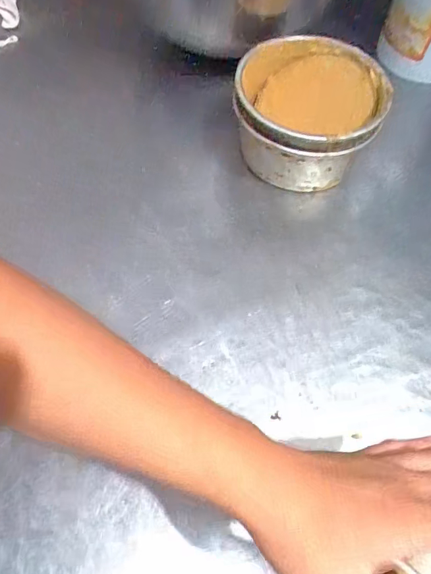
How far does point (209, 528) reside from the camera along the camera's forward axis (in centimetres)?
35.7

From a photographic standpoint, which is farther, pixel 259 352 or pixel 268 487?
pixel 259 352

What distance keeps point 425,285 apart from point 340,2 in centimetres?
37.8

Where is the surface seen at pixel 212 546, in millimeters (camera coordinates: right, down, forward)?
(-2, 205, 351)

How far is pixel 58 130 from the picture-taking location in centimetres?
69.3

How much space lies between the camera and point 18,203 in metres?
0.843

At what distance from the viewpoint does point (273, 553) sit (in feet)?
0.709

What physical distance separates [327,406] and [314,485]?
186mm

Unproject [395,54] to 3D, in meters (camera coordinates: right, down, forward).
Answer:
(0.278, -0.359, 0.688)

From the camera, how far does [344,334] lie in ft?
1.450

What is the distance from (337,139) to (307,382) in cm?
23.7

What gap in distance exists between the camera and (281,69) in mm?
524

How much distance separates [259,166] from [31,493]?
0.388 m

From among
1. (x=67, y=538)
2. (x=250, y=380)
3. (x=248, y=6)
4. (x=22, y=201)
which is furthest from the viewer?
(x=22, y=201)

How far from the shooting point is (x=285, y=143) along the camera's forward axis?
0.451 m

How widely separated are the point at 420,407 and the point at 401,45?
55.5 centimetres

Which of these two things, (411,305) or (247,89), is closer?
(411,305)

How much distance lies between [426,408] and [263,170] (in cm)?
29.5

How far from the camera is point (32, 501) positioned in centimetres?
36.1

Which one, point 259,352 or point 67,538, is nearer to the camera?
point 67,538

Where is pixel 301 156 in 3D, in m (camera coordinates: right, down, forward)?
(0.089, -0.136, 0.462)

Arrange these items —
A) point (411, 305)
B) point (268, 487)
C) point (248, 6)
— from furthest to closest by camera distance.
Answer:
point (248, 6) > point (411, 305) > point (268, 487)

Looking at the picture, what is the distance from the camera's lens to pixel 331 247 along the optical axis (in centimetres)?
52.3
